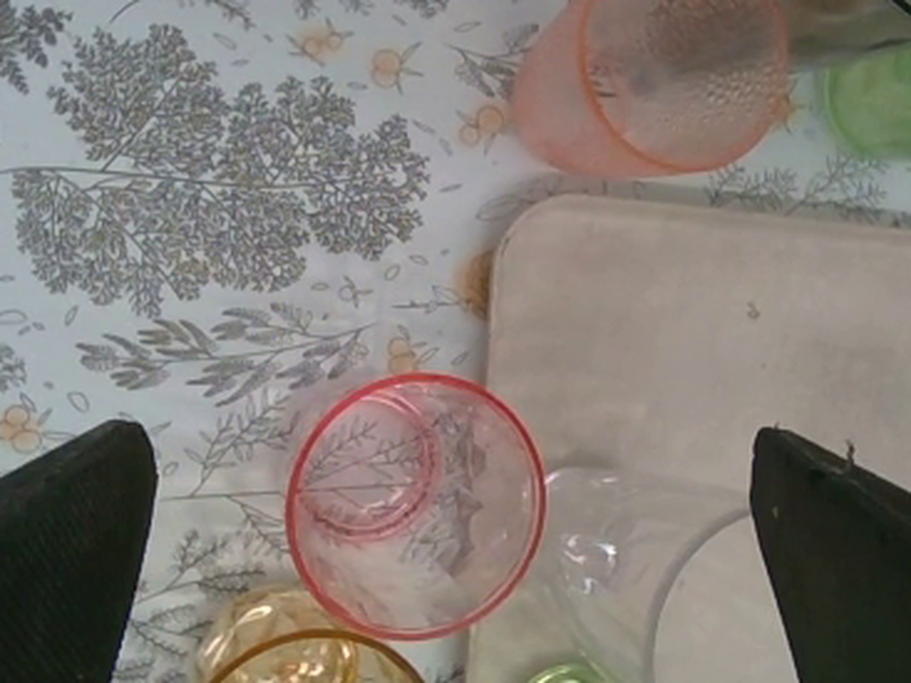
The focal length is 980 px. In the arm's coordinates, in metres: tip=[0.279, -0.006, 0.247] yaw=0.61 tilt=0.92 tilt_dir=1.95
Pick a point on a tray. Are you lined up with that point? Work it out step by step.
Tray: pixel (847, 346)
Spot straight below the gripper: (276, 382)
Error right in the picture ≈ 0.263 m
Error up in the picture ≈ 0.013 m
Picture right, in the arm's axes = (cos(yaw), sin(yaw)) = (cos(0.61), sin(0.61)) = (0.820, 0.573)
Picture up, in the arm's axes = (-sin(yaw), cos(yaw)) = (-0.573, 0.820)
Move = error right · picture right + error up · picture up = 0.263 · (0.820, 0.573) + 0.013 · (-0.573, 0.820) = (0.208, 0.161) m
Target = tip + move = (0.279, -0.006) + (0.208, 0.161) = (0.487, 0.155) m
Distance to move = √(0.208² + 0.161²) = 0.263 m
Lined up (within 0.02 m)? 0.263 ≥ 0.02, so no
